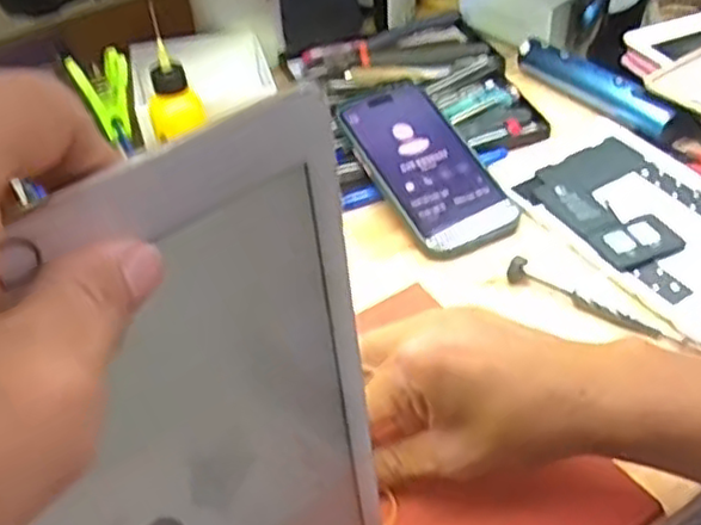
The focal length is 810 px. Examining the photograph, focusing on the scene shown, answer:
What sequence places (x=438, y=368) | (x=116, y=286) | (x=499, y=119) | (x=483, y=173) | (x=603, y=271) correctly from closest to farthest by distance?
1. (x=116, y=286)
2. (x=438, y=368)
3. (x=603, y=271)
4. (x=483, y=173)
5. (x=499, y=119)

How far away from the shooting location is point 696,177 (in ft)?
1.792

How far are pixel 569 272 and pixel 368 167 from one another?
0.152 metres

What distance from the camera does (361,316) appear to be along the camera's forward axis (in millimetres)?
489

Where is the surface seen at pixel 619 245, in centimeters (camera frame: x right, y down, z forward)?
(17.1, -1.1, 50.1)

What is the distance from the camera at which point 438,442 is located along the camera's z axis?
34.6cm

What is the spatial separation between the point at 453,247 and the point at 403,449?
18.2 cm

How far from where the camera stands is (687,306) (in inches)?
18.42

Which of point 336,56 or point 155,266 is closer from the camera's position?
point 155,266

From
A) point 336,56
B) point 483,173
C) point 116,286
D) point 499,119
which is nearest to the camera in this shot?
point 116,286

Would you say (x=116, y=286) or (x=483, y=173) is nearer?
(x=116, y=286)

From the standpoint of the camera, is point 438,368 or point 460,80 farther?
point 460,80

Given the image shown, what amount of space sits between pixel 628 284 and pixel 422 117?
0.190m

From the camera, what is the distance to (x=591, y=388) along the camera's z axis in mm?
332

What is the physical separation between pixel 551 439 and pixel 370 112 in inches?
12.17

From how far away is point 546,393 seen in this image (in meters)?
0.332

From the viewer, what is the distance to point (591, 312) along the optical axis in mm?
466

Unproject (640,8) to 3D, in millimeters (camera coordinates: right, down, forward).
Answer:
(242, -212, 657)

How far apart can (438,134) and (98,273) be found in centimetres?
42.2

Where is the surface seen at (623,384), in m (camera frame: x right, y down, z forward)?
(0.115, 0.052, 0.332)

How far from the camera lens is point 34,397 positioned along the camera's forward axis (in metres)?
0.124

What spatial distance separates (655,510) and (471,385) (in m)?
0.120

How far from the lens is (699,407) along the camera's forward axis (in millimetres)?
319
